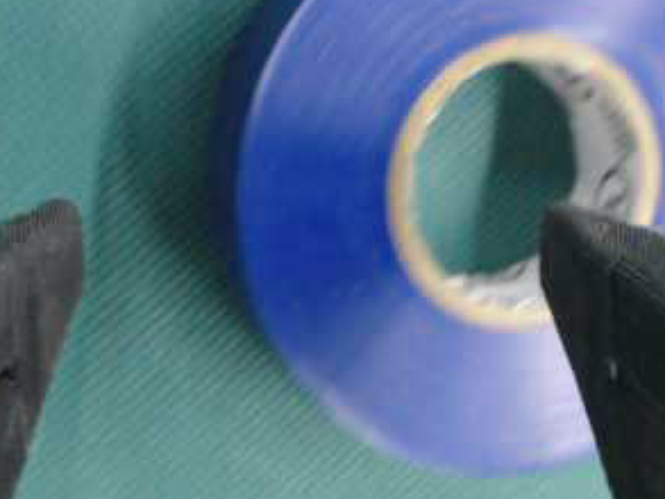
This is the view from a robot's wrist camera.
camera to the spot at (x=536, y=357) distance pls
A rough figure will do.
The distance from the camera to the spot at (x=536, y=357) is 19 cm.
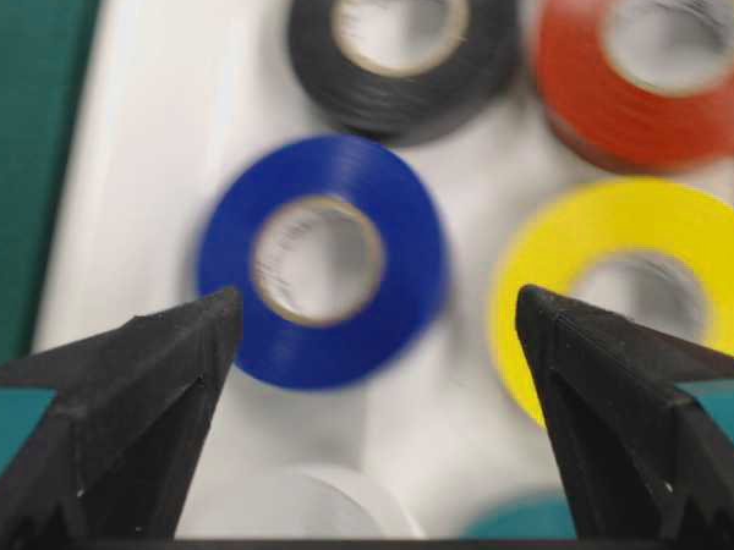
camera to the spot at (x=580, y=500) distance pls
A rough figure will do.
The distance from the camera to the spot at (x=580, y=500) is 13 cm.
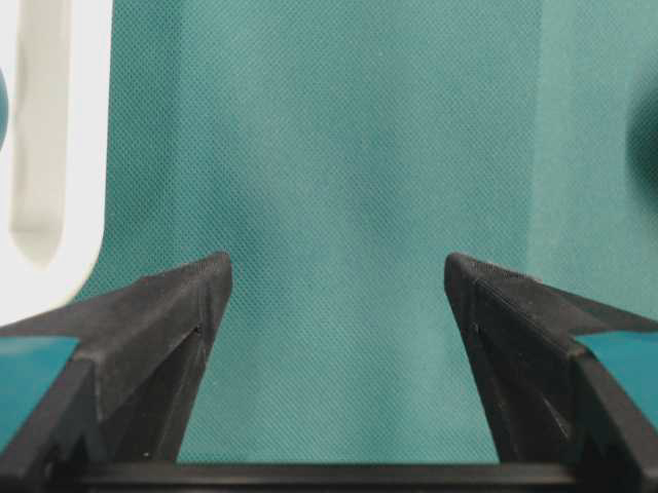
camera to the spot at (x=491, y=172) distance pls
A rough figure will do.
The distance from the camera to the spot at (x=491, y=172) is 22 cm.
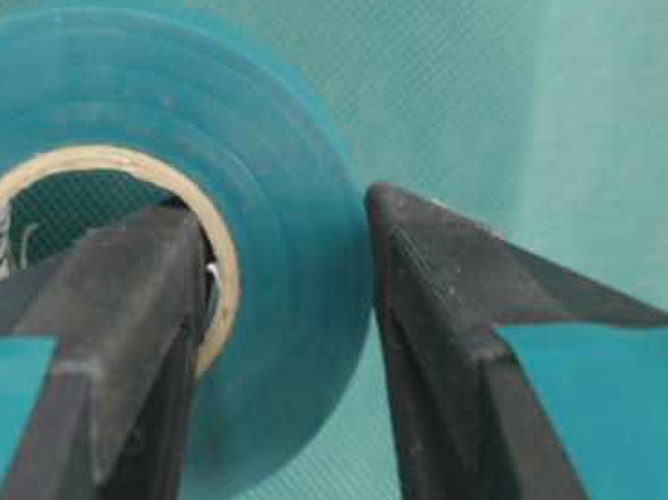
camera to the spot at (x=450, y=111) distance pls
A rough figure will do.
The distance from the camera to the spot at (x=450, y=111) is 19 cm.
